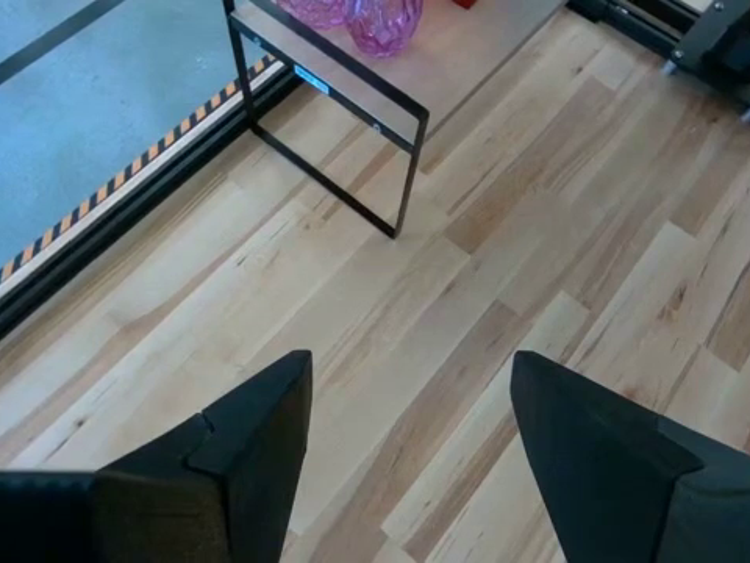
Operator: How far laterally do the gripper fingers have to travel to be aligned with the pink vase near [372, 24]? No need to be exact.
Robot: 12 mm left
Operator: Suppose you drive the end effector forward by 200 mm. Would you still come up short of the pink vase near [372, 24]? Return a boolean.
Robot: true
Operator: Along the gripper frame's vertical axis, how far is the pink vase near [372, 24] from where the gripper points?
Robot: 110 mm up
